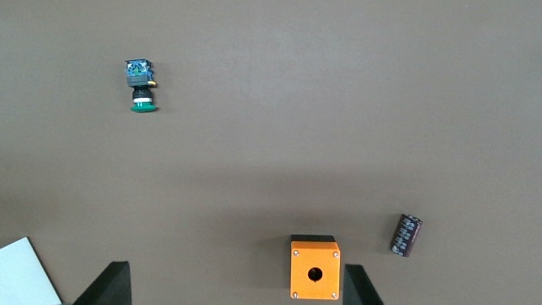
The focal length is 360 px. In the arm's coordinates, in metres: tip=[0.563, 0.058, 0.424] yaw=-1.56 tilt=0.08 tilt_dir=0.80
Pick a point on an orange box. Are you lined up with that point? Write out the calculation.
Orange box: at (315, 252)
Going straight down, the gripper lands at: (270, 162)
Offset right in the image ≈ 0.067 m
Offset up in the image ≈ -0.130 m
Image right, in the arm's axes = (cos(yaw), sin(yaw)) = (cos(-1.56), sin(-1.56)) = (0.011, -1.000)
Image up, in the arm's axes = (-sin(yaw), cos(yaw)) = (1.000, 0.011)
Move = offset right × image right + offset up × image up = 0.067 × (0.011, -1.000) + (-0.130) × (1.000, 0.011) = (-0.129, -0.068) m
New position = tip + move = (0.563, 0.058) + (-0.129, -0.068) = (0.434, -0.010) m
Distance to move = √((-0.129)² + (-0.068)²) = 0.146 m
Lined up (within 0.02 m)? 0.146 ≥ 0.02, so no
